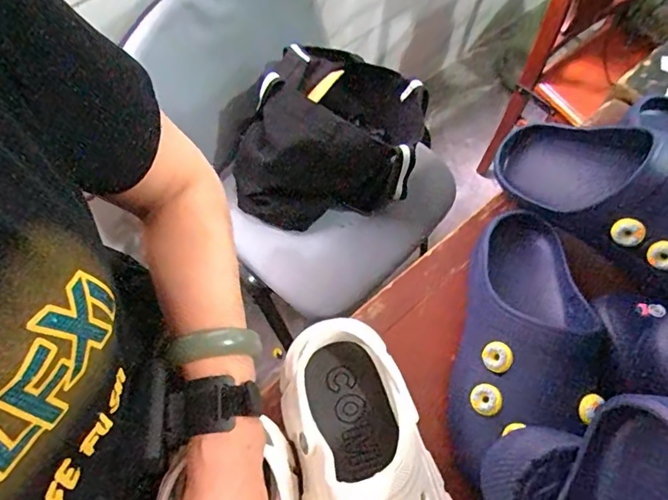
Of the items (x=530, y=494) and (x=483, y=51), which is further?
(x=483, y=51)

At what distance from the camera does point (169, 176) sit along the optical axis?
34.3 centimetres

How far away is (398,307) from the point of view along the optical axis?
497 millimetres

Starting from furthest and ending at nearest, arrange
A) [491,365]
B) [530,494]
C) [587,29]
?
[587,29] → [491,365] → [530,494]

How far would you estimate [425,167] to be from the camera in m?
1.020

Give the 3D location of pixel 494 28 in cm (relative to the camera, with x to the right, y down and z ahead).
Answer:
(78.8, -108.6, 235.7)

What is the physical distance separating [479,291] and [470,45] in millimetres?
2144

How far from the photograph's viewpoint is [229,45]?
34.61 inches

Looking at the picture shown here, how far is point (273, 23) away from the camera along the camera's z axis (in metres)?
0.888

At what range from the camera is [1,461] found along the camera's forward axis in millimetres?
209

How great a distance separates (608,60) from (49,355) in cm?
174.2

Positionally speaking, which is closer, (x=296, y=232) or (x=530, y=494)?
(x=530, y=494)

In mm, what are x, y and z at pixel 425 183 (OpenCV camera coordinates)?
(193, -140, 1013)

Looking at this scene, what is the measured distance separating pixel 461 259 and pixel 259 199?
46.3 cm

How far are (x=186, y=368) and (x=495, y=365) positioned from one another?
245mm

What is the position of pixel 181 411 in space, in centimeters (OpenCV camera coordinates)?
(-10.4, 11.0, 32.9)

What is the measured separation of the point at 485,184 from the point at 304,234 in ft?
2.984

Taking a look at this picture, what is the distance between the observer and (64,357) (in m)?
0.221

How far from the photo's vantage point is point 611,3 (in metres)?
1.432

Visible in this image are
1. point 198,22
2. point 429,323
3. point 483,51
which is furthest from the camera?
point 483,51

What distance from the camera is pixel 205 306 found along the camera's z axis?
0.341 meters

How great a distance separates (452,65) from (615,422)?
1805 millimetres

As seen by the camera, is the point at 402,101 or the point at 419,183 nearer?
the point at 402,101
